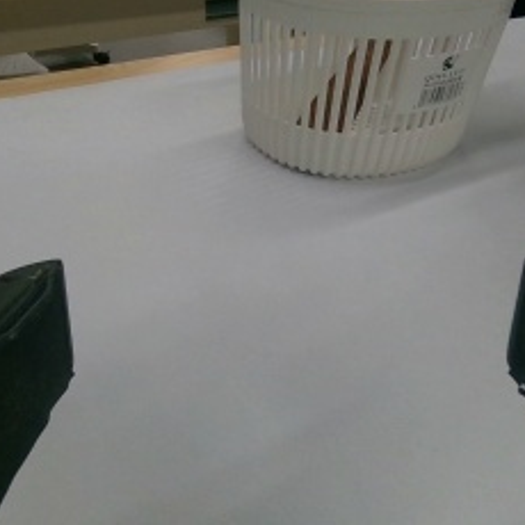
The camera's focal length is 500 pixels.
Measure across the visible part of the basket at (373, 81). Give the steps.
Physical size: about 13.6 cm
Opposite edges: (243, 77), (485, 77)
Size in pixels = 485 - 243 = 242 px
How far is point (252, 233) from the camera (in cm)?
25.2
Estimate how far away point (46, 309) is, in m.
0.082
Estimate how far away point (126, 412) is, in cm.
17.4
